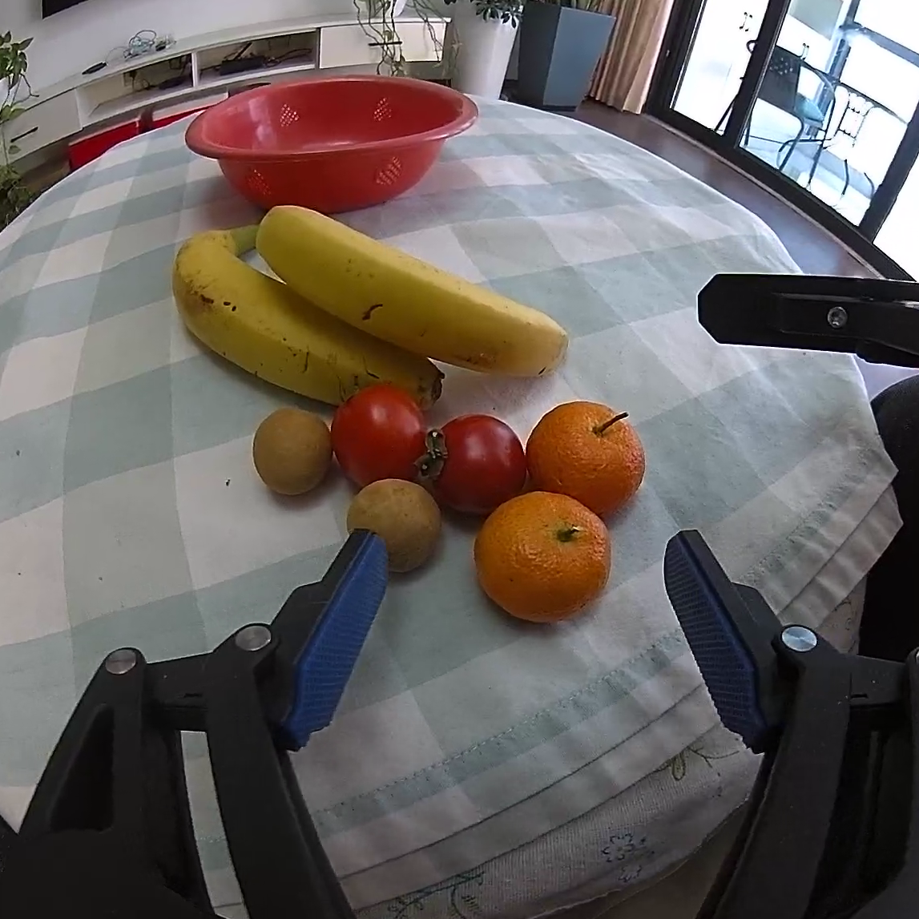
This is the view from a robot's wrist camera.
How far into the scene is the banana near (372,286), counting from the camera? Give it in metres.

0.148 metres.

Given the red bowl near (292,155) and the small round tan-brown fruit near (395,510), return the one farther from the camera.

The red bowl.

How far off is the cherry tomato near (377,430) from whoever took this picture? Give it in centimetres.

14.6 centimetres.

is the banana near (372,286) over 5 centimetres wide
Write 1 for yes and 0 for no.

0

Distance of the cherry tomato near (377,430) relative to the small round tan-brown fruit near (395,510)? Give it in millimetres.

28 millimetres.

